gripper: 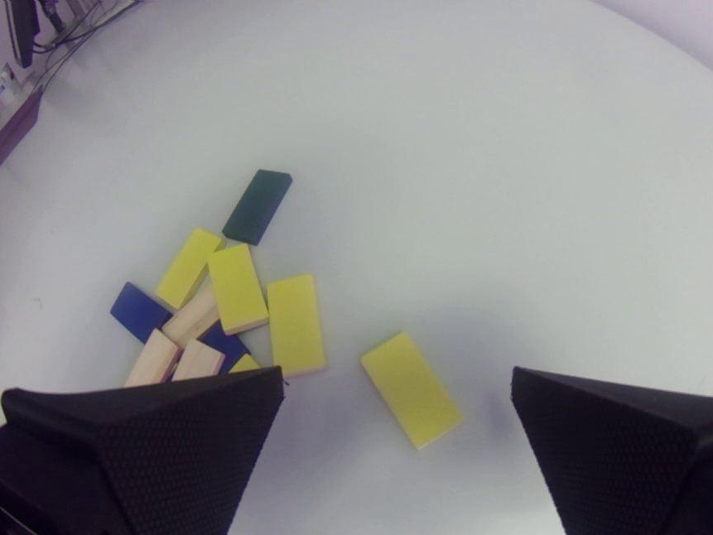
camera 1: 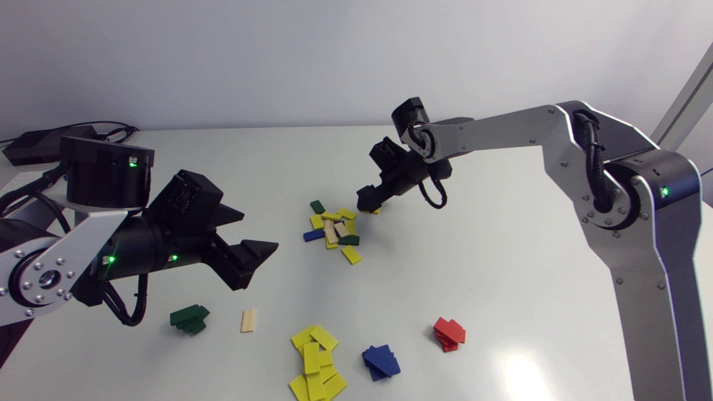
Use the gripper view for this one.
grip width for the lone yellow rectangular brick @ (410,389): 2.2 centimetres.
